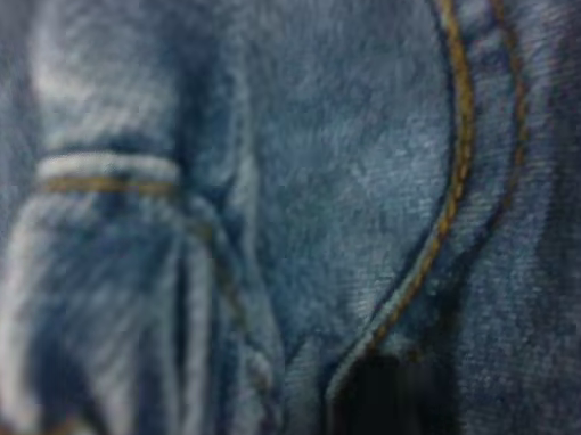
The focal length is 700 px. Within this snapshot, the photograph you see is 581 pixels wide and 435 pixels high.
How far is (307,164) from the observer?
118 millimetres

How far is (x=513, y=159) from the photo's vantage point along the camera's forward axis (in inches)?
4.45

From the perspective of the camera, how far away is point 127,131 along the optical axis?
0.114 metres

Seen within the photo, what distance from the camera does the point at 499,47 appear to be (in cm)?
11.3

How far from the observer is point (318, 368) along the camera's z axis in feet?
0.364

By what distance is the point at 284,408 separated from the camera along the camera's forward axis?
0.104 metres

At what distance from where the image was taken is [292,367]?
110 millimetres
